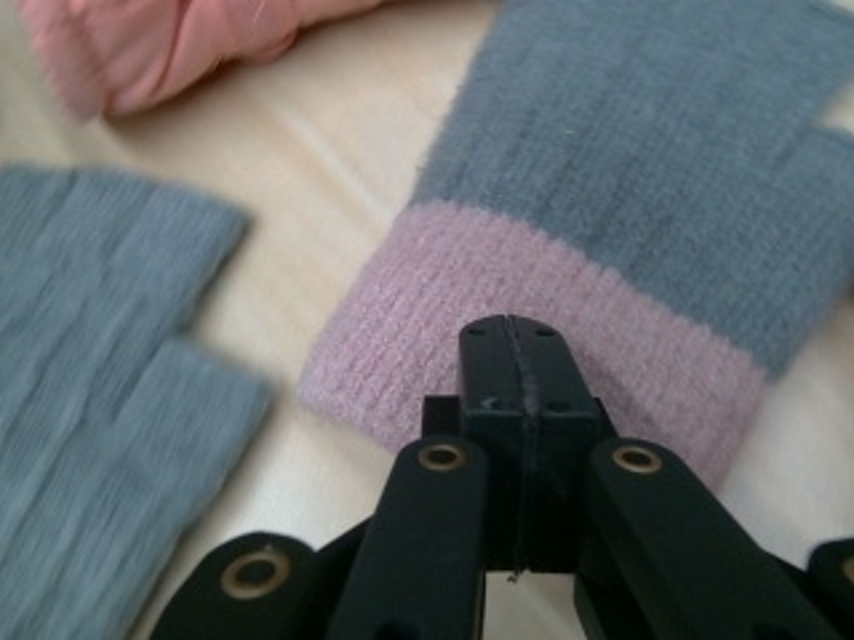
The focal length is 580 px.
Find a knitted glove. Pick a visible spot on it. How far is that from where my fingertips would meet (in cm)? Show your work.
Where the fingertips would meet: at (493, 353), depth ≈ 11.2 cm
Knitted glove: at (641, 212), depth ≈ 13.7 cm
Forward = object depth - fingertip depth = 13.7 - 11.2 = 2.5 cm
Right of the fingertips ≈ 3.7 cm
Down from the fingertips ≈ -3.2 cm
Total distance = √(forward² + right² + down²) = √(2.5² + 3.7² + (-3.2)²) = 5.5 cm
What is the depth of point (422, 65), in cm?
16.1
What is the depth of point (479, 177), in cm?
14.5
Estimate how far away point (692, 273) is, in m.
0.13
